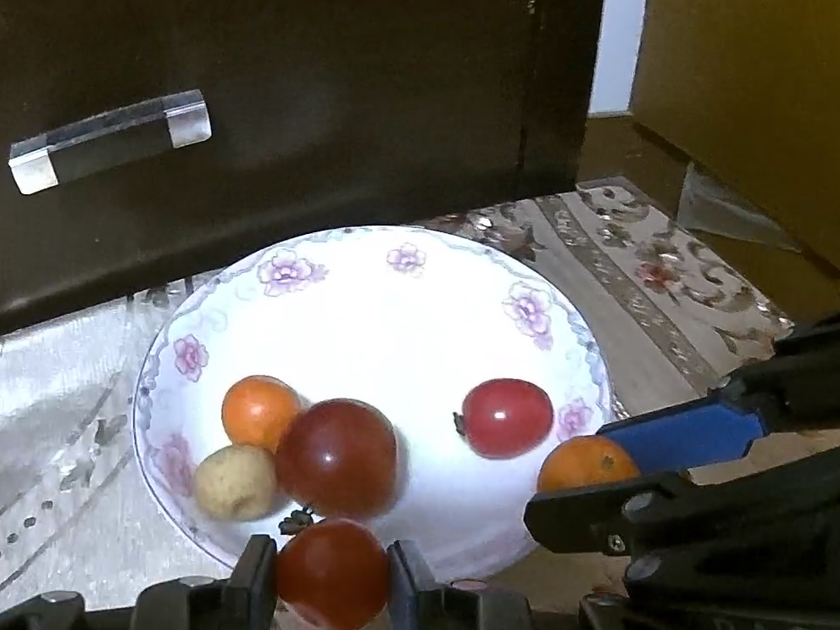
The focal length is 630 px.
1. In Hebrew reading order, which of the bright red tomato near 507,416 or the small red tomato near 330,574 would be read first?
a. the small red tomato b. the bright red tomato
b
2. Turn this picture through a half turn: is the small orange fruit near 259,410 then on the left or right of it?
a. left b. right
b
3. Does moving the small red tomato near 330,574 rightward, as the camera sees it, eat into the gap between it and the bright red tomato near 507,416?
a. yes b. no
a
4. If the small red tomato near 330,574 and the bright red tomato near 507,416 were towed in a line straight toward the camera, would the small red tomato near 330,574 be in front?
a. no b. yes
b
